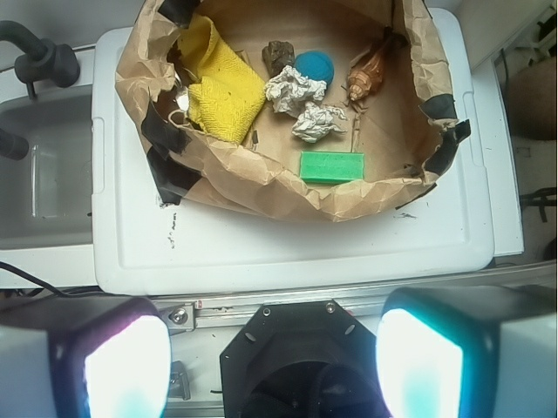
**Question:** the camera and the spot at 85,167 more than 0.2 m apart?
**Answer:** Yes.

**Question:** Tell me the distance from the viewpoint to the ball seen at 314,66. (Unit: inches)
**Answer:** About 10 in.

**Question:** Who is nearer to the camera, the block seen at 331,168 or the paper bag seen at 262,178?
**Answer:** The paper bag is closest.

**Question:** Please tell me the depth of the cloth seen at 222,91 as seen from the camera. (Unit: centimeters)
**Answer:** Depth: 26 cm.

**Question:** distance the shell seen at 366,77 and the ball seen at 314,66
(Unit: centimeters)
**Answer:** roughly 5 cm

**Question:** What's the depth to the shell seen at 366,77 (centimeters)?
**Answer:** Estimated at 27 cm.

